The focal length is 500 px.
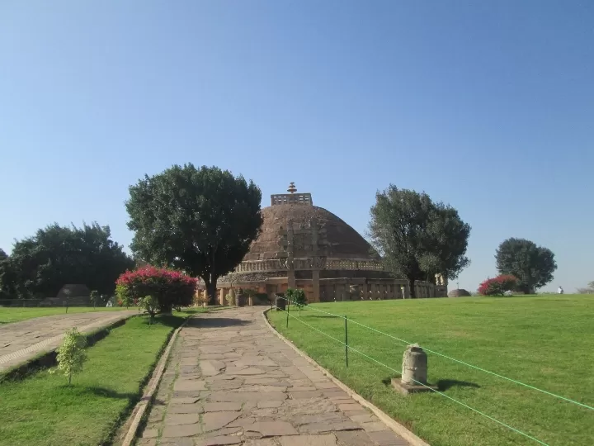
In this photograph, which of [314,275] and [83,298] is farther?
[83,298]

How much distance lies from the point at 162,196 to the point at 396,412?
22889 mm

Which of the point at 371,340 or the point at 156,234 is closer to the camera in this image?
the point at 371,340

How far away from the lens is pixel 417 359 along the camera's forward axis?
623 cm

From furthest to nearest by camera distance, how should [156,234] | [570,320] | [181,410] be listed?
[156,234] → [570,320] → [181,410]

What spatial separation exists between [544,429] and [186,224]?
74.4ft

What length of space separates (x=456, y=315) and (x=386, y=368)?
6847 mm

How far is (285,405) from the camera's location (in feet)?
19.8

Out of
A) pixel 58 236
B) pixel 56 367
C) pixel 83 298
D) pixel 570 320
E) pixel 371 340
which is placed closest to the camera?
pixel 56 367

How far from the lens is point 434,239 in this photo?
3088 cm

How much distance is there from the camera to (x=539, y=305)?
54.8 feet

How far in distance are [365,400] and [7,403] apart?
13.7 feet

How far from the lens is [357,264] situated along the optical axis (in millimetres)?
32156

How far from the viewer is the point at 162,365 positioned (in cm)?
842

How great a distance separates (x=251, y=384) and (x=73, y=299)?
28.4 meters

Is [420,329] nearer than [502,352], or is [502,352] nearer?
[502,352]

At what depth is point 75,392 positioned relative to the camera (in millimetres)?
6172

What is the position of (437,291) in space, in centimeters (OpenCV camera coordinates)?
(953, 467, 3356)

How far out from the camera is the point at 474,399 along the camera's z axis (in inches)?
220

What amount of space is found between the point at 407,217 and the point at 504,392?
1049 inches

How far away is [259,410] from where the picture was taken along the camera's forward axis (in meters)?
5.82

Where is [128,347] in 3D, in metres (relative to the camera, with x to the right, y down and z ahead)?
(-3.47, 2.56, 10.20)

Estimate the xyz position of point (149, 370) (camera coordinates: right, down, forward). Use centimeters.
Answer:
(-234, 234, 786)
